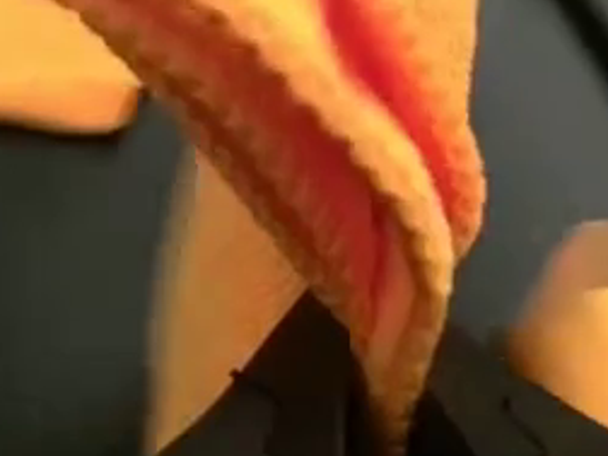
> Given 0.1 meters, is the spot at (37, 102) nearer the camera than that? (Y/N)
N
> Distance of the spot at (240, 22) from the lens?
about 0.066 meters
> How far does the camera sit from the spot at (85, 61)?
about 0.335 meters
